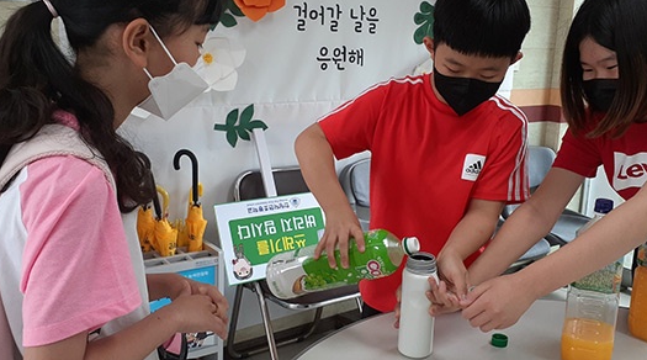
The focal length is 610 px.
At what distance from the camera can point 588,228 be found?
1119 mm

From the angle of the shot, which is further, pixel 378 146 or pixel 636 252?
pixel 378 146

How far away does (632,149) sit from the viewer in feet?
4.13

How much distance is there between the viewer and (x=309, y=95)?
2854mm

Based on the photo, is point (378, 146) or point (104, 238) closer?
point (104, 238)

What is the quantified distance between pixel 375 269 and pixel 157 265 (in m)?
1.26

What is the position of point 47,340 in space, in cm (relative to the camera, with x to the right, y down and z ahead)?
(-34, 20, 76)

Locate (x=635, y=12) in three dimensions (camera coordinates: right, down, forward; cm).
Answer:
(59, -31, 112)

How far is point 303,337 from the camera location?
3045 mm

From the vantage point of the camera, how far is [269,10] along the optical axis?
8.39 ft

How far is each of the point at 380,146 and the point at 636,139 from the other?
0.56 meters

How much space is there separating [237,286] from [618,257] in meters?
1.90

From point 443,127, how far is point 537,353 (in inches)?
21.4

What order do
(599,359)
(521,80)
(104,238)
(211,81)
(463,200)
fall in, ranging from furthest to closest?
(521,80) > (211,81) > (463,200) > (599,359) > (104,238)

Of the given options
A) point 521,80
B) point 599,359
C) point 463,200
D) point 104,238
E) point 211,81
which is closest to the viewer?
point 104,238

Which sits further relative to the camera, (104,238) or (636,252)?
(636,252)

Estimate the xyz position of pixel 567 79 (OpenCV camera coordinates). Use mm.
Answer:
(527, -217, 1290)

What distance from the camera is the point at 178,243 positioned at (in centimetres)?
246

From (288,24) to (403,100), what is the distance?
1370 mm

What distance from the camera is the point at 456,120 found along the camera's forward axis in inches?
55.6

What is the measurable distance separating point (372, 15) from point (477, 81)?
1.75 m

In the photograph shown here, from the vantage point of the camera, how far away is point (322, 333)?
123 inches

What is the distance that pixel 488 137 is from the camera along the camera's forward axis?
4.53 feet
